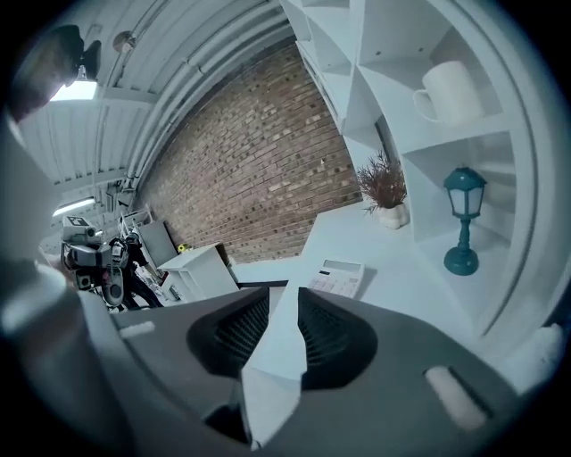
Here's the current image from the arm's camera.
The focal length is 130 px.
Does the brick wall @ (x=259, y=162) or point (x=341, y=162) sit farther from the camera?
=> The brick wall @ (x=259, y=162)
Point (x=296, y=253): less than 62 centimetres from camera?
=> No
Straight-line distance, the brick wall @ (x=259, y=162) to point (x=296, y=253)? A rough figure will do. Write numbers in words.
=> One hundred centimetres
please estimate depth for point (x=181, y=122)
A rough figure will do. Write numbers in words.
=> One hundred thirty-four centimetres
